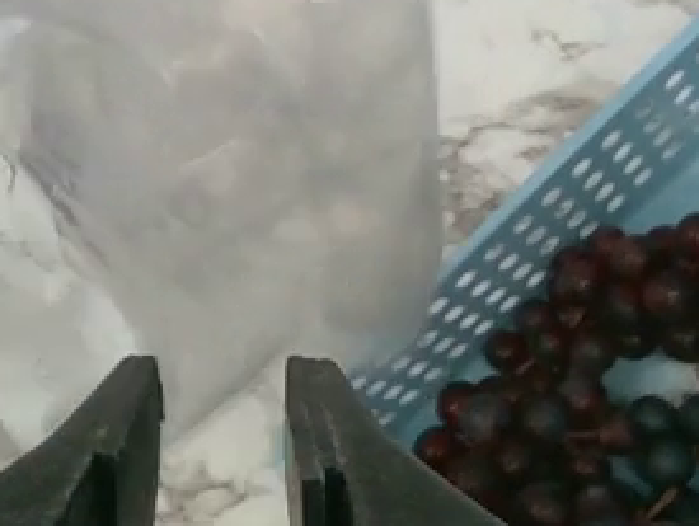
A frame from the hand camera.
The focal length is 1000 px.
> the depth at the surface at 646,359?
413 millimeters
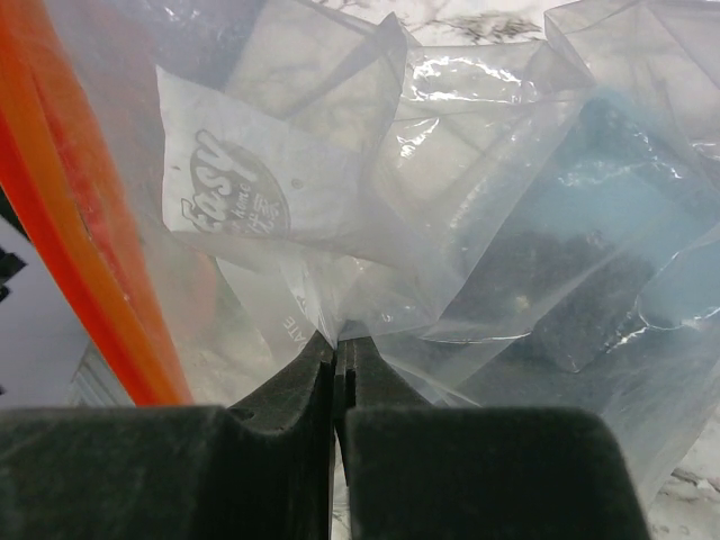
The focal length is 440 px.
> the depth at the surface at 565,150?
401 millimeters
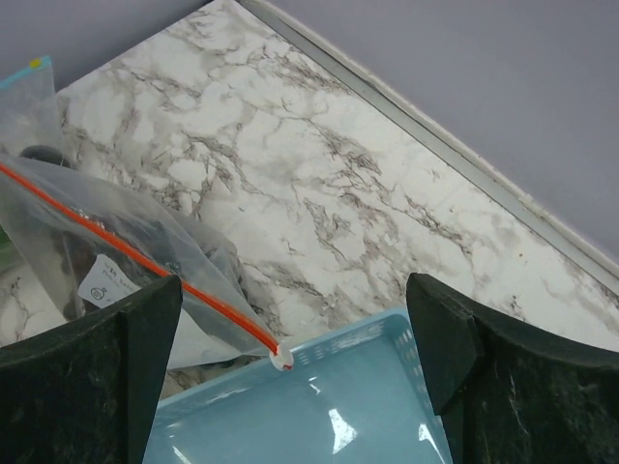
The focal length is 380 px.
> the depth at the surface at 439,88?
471 millimeters
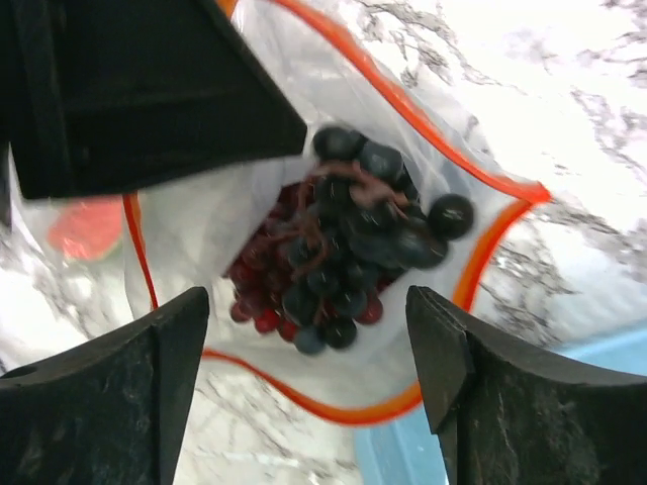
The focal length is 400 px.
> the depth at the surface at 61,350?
371 millimeters
